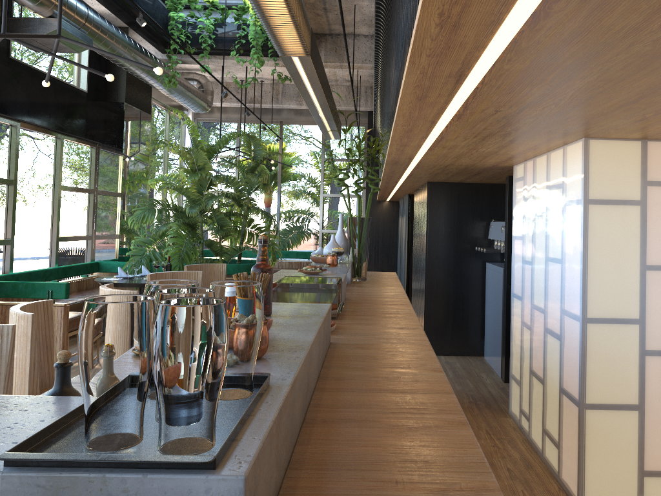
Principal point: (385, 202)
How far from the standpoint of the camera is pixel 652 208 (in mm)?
3167

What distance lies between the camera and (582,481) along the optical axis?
10.2ft

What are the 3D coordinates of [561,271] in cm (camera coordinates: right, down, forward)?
(107, 42, 348)

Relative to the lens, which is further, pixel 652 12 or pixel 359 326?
pixel 359 326

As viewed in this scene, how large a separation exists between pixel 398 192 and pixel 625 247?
612 centimetres

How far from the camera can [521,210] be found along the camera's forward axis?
4453 millimetres

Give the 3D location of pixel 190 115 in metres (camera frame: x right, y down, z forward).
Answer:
(-4.36, -1.92, 12.79)

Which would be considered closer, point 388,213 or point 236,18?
point 236,18

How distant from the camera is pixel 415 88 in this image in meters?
2.11

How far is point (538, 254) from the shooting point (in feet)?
13.1

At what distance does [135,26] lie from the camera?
758cm

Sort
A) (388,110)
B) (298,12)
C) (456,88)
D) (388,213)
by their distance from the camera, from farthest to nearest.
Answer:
(388,213) → (388,110) → (298,12) → (456,88)

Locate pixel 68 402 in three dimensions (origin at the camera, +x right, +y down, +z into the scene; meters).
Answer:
(-0.55, 0.35, 1.00)

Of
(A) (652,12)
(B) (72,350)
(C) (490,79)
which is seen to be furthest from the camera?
(B) (72,350)

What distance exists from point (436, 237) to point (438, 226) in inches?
5.2

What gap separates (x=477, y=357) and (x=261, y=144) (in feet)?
16.8

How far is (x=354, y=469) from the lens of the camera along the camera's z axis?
1109mm

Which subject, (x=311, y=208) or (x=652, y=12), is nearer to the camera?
(x=652, y=12)

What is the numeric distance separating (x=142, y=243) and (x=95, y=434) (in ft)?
27.8

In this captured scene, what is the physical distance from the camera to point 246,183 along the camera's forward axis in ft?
31.0

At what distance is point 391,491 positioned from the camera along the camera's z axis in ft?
3.34

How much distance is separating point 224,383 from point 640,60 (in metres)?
1.44

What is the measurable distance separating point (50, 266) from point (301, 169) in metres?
6.21
